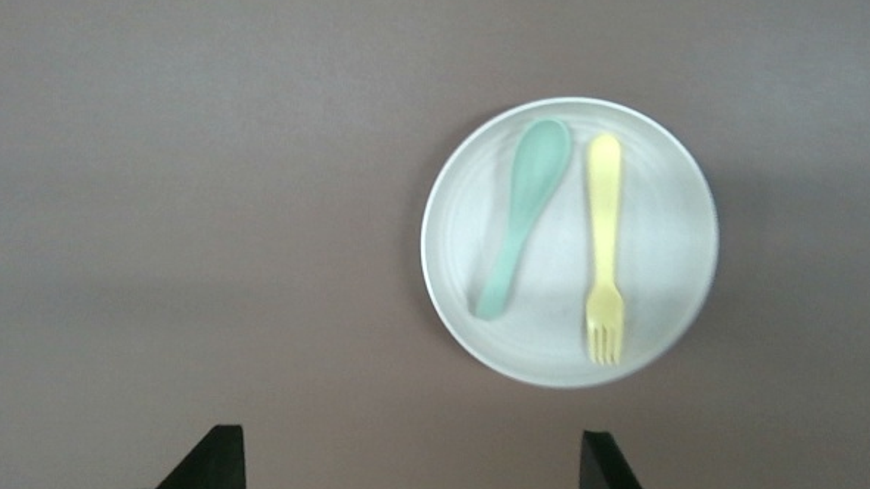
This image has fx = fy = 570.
### How far does the fork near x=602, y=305 sit from the gripper fingertips?
Close to 10.7in.

### What left/right and up/down correction puts the plate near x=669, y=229 dead ahead of the jaws?
6.5in right and 2.1in up should do it.

### How big a vertical shift, in the end effector's frame, aims the gripper at the spoon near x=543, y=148?
The spoon is 4.3in up.

### Determine if the spoon is positioned left of the end effector. Write 1 for yes and 0 for no.
0

### How far ahead of the fingertips, in the direction they point, is the plate?
Something like 9.5in.

### tcp to the spoon along the approach axis, how far
Around 9.2in to go.

